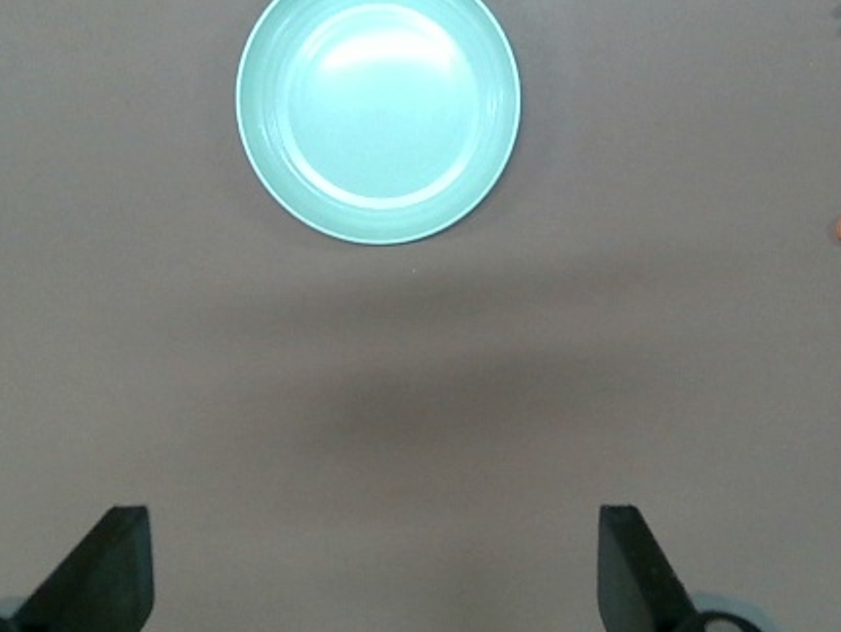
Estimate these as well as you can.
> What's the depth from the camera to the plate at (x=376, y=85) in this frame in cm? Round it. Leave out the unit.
54
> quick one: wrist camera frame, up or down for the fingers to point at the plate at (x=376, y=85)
up
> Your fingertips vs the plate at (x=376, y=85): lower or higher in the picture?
lower
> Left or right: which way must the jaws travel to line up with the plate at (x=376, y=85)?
left
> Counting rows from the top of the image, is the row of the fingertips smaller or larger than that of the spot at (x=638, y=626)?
smaller
